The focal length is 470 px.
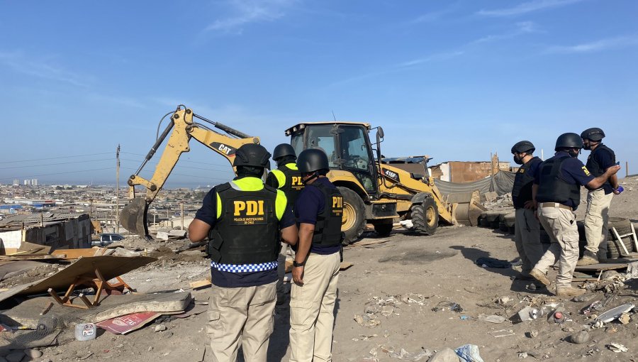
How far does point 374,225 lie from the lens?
12883mm

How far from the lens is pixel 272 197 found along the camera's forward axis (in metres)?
3.43

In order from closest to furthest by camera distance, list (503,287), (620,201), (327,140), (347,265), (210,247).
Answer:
(210,247) → (503,287) → (347,265) → (327,140) → (620,201)

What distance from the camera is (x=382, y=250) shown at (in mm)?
9625

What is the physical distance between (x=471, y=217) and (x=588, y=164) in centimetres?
721

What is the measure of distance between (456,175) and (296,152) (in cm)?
2351

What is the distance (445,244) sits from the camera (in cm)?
969

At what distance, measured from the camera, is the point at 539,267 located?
17.3 ft

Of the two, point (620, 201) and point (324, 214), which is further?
point (620, 201)

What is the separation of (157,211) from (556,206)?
126 feet

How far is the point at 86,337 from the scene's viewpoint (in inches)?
190

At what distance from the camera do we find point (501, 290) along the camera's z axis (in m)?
5.90

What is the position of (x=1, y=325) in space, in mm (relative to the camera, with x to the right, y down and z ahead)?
(-3277, 1487, 4875)

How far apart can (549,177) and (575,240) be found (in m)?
0.73

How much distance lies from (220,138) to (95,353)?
6896mm

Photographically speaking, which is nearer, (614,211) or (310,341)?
(310,341)

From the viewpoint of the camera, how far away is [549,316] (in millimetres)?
4488

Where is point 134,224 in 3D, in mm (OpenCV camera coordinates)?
(-4276, 1009, 10953)

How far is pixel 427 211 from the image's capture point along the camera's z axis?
12422mm

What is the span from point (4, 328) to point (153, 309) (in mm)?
1455

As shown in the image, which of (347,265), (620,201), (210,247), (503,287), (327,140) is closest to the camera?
(210,247)

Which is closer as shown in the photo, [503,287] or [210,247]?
[210,247]

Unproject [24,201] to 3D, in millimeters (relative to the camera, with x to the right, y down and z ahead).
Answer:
(-27339, 1875, 43906)
